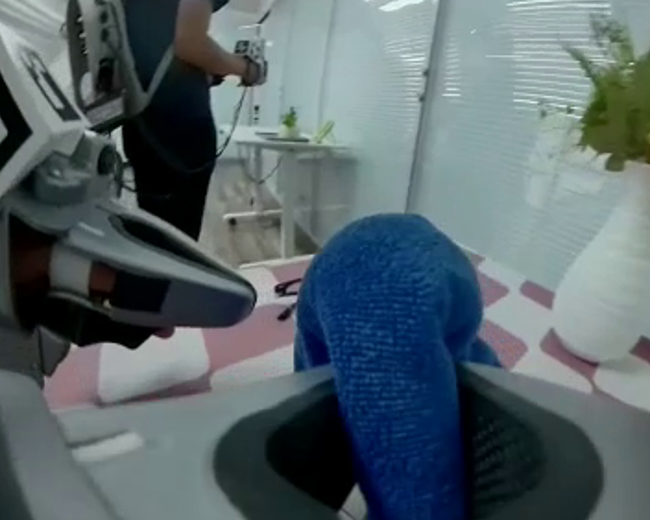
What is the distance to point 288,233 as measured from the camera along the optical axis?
1.698 meters

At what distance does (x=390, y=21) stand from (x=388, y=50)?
0.162 m

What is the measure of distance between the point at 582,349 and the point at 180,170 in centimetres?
103.6

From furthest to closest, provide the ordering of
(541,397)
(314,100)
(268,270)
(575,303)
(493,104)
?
(314,100), (493,104), (268,270), (575,303), (541,397)

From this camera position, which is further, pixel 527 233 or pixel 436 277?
pixel 527 233

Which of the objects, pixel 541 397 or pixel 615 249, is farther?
pixel 615 249

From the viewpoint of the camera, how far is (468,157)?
2.643 ft

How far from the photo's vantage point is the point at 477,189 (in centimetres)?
79.6

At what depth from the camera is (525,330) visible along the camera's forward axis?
0.801ft

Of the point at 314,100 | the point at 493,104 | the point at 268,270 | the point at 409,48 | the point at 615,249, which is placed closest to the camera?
the point at 615,249

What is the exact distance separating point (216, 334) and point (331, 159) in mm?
1601

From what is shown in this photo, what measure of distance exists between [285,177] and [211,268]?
1445 mm

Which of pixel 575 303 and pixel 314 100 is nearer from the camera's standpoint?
pixel 575 303

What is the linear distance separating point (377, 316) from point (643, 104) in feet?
0.824

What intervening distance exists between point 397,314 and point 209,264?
0.138 meters

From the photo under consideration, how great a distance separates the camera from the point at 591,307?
0.177 meters

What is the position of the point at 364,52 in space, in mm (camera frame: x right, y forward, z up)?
(147, 1243, 1095)

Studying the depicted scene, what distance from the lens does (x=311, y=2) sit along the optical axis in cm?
179.3

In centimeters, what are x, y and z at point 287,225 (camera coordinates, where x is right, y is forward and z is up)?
(-22.5, 167.6, 19.7)

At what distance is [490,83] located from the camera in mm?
664

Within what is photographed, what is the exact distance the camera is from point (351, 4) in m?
1.297

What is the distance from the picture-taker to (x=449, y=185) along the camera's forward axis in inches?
35.53

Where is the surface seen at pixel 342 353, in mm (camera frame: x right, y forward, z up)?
(4, 79, -26)
